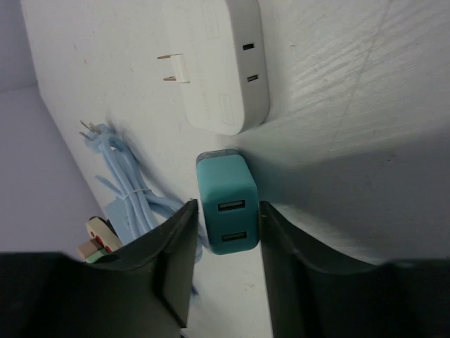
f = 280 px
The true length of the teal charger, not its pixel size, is 0.055 metres.
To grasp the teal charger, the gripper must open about 0.026 metres.
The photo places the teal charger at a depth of 0.125 metres.
